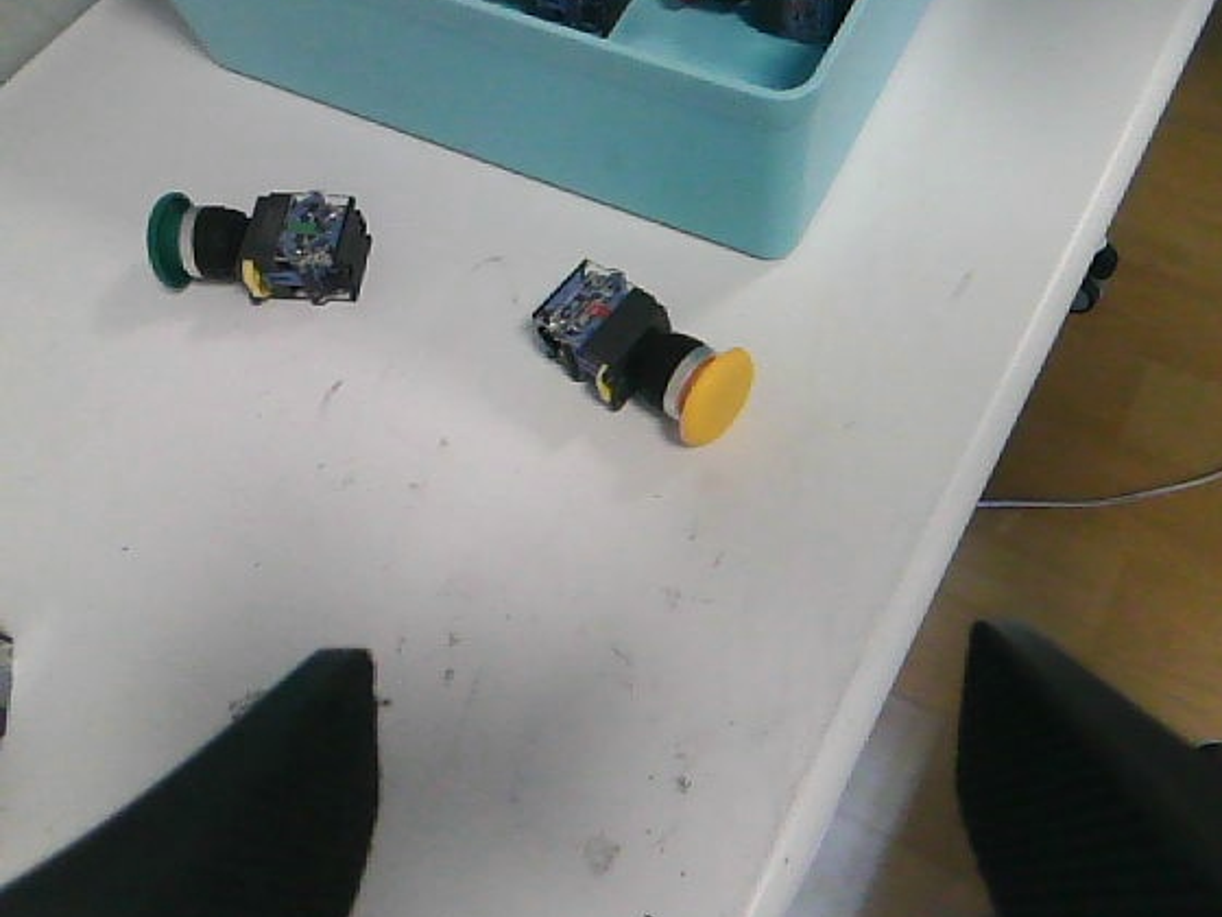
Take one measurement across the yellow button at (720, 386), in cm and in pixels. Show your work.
True size ≈ 3.6 cm
Endpoints: (692, 444), (739, 350)
Apparent size = √((739 − 692)² + (444 − 350)²) = 105 px
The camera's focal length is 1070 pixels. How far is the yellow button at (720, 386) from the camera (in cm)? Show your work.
Depth = focal length × true size / apparent size = 1070 × 3.6 / 105 = 36.7 cm
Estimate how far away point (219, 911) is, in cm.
7.4
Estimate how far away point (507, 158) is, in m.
0.45
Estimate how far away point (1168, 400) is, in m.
1.26
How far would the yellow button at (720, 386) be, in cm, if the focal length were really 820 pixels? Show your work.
Depth = focal length × true size / apparent size = 820 × 3.6 / 105 = 28.1 cm
